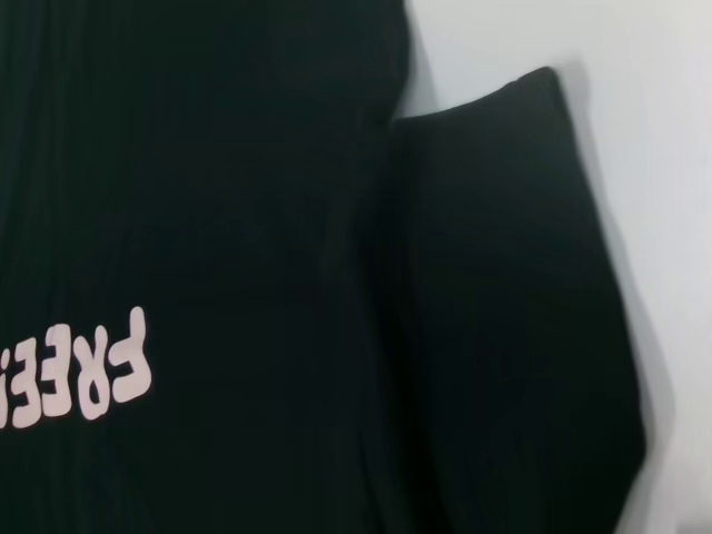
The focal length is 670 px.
1. which is nearer, pixel (403, 196) or pixel (40, 339)
Should be pixel (403, 196).
2. Camera-to-pixel (654, 78) range?
I'd estimate 8.0 inches.
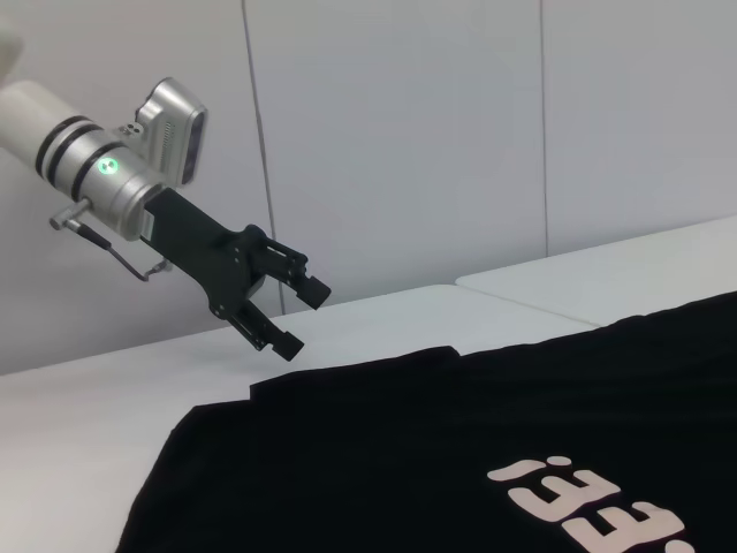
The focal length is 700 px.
3. Camera-to-pixel (639, 48) range?
I'd estimate 39.0 inches.
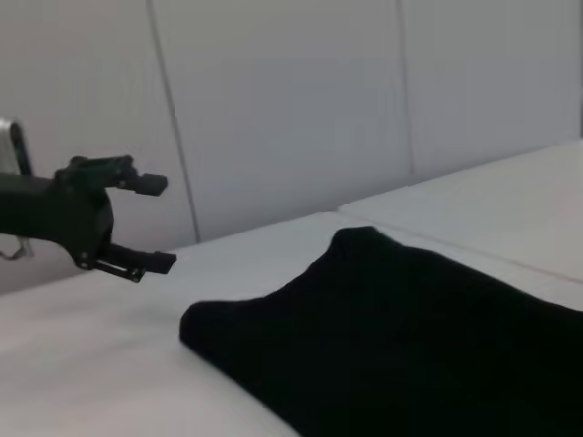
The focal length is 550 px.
4. Camera-to-pixel (117, 222) range?
I'd estimate 31.0 inches.
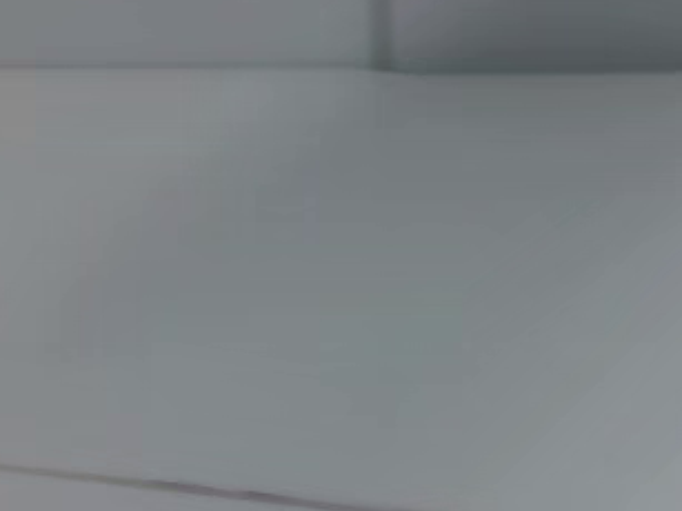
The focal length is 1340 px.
5. Camera-to-pixel (625, 354) range?
I'd estimate 18.7 inches.
